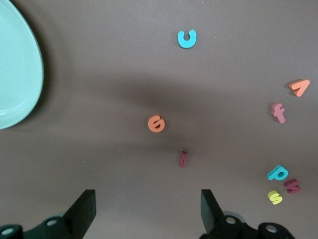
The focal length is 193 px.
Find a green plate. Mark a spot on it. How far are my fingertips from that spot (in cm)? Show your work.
Where the fingertips would meet: at (148, 194), depth ≈ 16.4 cm
Green plate: at (17, 75), depth ≈ 26.5 cm
Ahead = object depth − fingertip depth = 26.5 − 16.4 = 10.1 cm
Right of the fingertips ≈ -18.8 cm
Down from the fingertips ≈ -12.7 cm
Distance = √(ahead² + right² + down²) = √(10.1² + (-18.8)² + (-12.7)²) = 24.8 cm
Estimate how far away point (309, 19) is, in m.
0.252
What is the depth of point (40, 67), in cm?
24.1
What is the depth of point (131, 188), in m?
0.341
